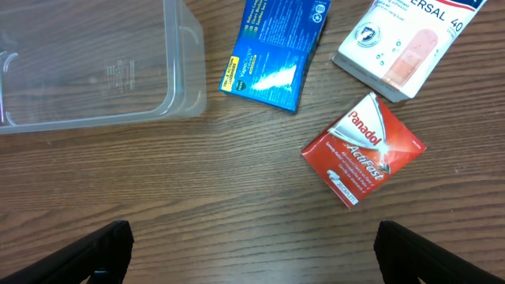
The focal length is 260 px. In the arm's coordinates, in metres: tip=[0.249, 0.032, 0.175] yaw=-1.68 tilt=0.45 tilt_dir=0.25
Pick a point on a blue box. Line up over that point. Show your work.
Blue box: at (263, 77)
Going straight down, the gripper lands at: (279, 170)
Gap right in the image ≈ -0.014 m
Gap up in the image ≈ 0.095 m
Image right, in the arm's axes = (cos(yaw), sin(yaw)) = (cos(-1.68), sin(-1.68)) = (-0.109, -0.994)
Image up, in the arm's axes = (-sin(yaw), cos(yaw)) = (0.994, -0.109)
Move = gap right × image right + gap up × image up = -0.014 × (-0.109, -0.994) + 0.095 × (0.994, -0.109) = (0.096, 0.004) m
Target = tip + move = (0.249, 0.032) + (0.096, 0.004) = (0.345, 0.036) m
Distance to move = √(0.096² + 0.004²) = 0.096 m
Lined up before the move (within 0.02 m)? 0.096 ≥ 0.02, so no
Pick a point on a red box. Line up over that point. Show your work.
Red box: at (367, 145)
Going straight down, the gripper lands at: (279, 170)
Gap right in the image ≈ 0.082 m
Gap up in the image ≈ 0.030 m
Image right, in the arm's axes = (cos(yaw), sin(yaw)) = (cos(-1.68), sin(-1.68)) = (-0.109, -0.994)
Image up, in the arm's axes = (-sin(yaw), cos(yaw)) = (0.994, -0.109)
Move = gap right × image right + gap up × image up = 0.082 × (-0.109, -0.994) + 0.030 × (0.994, -0.109) = (0.021, -0.085) m
Target = tip + move = (0.249, 0.032) + (0.021, -0.085) = (0.270, -0.053) m
Distance to move = √(0.021² + (-0.085)²) = 0.088 m
Lined up before the move (within 0.02 m)? 0.088 ≥ 0.02, so no
